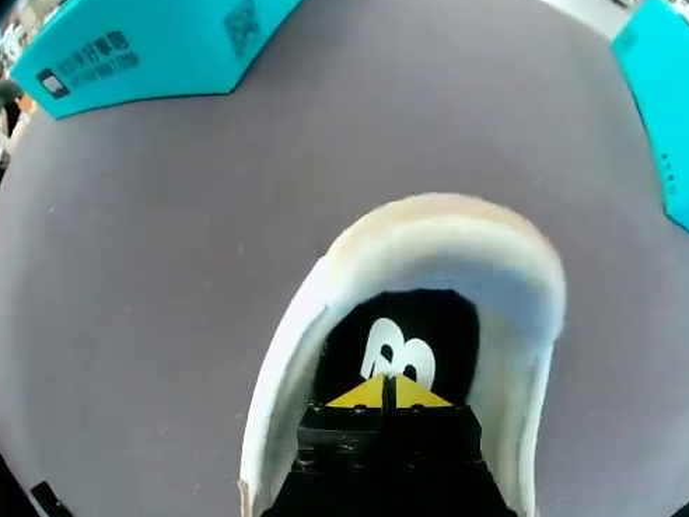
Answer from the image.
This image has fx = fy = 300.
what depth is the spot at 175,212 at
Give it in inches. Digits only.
6.9
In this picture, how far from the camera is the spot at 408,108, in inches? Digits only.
7.2
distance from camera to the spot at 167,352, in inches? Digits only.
6.2
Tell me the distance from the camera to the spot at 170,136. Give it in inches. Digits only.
7.5
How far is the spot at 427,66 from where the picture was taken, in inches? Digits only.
7.5
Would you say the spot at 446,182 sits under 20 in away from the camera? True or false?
true
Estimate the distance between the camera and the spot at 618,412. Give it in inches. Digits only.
5.0
